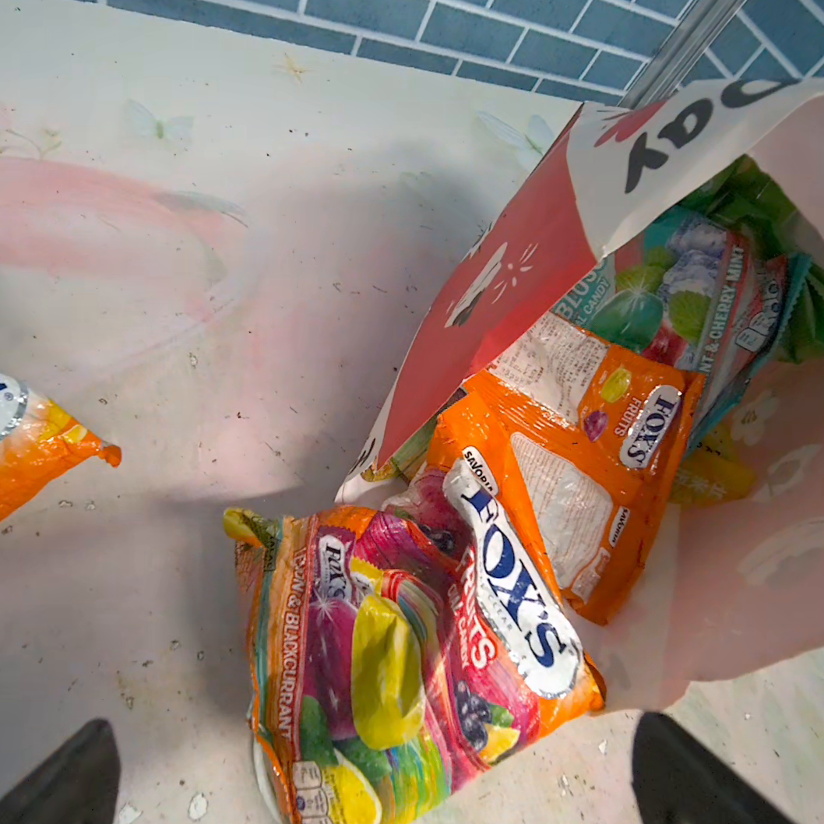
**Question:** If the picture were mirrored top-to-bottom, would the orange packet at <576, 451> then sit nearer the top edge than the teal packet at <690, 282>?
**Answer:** yes

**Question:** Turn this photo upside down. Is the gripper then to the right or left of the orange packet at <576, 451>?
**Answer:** right

